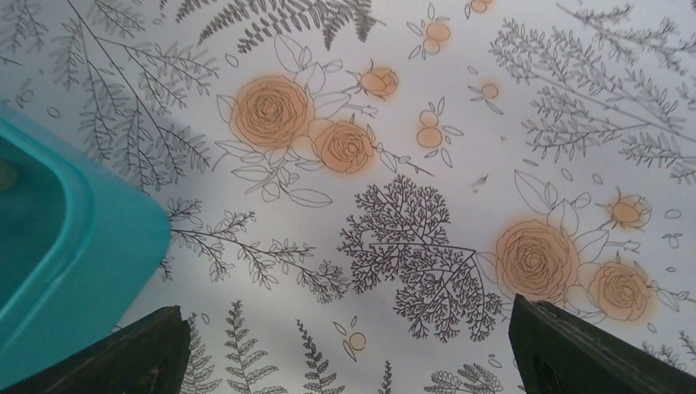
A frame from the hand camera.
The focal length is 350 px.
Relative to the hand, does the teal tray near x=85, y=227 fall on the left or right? Left
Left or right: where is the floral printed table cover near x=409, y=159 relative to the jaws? Right
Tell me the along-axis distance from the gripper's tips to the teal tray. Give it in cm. 2.0 cm
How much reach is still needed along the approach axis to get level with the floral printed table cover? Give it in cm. 9.4 cm
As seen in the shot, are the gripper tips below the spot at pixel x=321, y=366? No
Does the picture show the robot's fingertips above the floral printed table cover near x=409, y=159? No
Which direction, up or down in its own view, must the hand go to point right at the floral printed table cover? Up
